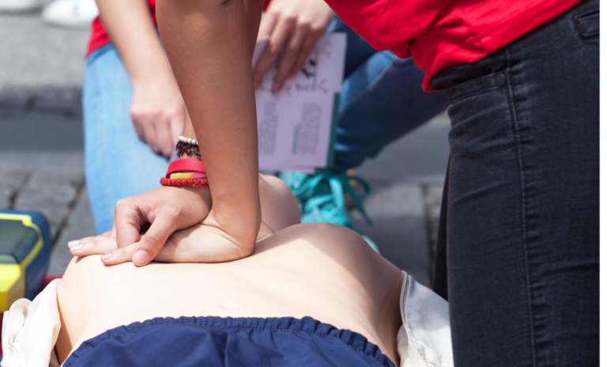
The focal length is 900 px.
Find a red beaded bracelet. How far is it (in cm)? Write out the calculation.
Pixel: (184, 182)
Edges: (160, 181), (208, 183)
Apparent span = √((208 - 160)² + (183 - 181)²) = 48 px
True span ≈ 5.4 cm
Distance from the camera = focal length · true span / apparent span = 900 · 5.4 / 48 = 101.2 cm
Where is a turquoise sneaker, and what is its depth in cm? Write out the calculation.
Pixel: (327, 197)
Edges: (278, 172), (370, 220)
Apparent span = √((370 - 278)² + (220 - 172)²) = 104 px
True span ≈ 17.7 cm
Distance from the camera = focal length · true span / apparent span = 900 · 17.7 / 104 = 153.2 cm
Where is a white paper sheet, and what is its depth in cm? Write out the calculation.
Pixel: (300, 109)
Edges: (278, 169), (329, 33)
Apparent span = √((329 - 278)² + (169 - 33)²) = 145 px
True span ≈ 21.7 cm
Distance from the camera = focal length · true span / apparent span = 900 · 21.7 / 145 = 134.7 cm
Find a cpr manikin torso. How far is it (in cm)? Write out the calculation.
Pixel: (246, 284)
Edges: (58, 298), (400, 272)
Apparent span = √((400 - 58)² + (298 - 272)²) = 343 px
True span ≈ 36.2 cm
Distance from the camera = focal length · true span / apparent span = 900 · 36.2 / 343 = 95.0 cm
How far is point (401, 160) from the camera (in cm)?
204.7
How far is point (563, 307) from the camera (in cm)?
88.5
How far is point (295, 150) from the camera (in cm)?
136.0
